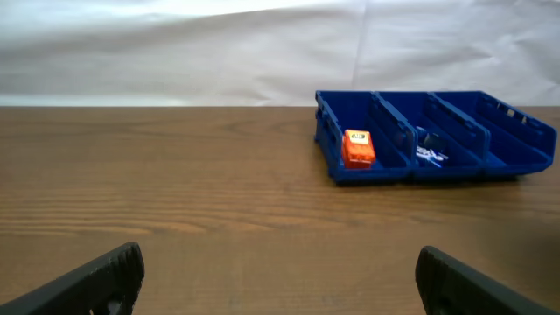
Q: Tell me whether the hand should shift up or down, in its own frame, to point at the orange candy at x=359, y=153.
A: Down
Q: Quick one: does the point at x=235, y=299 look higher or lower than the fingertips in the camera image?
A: Lower
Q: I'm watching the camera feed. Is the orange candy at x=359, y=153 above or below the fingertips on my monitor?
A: Above
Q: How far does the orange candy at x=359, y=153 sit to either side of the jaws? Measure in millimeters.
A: Right by 96 mm
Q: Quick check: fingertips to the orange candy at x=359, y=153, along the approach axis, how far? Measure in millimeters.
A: 278 mm
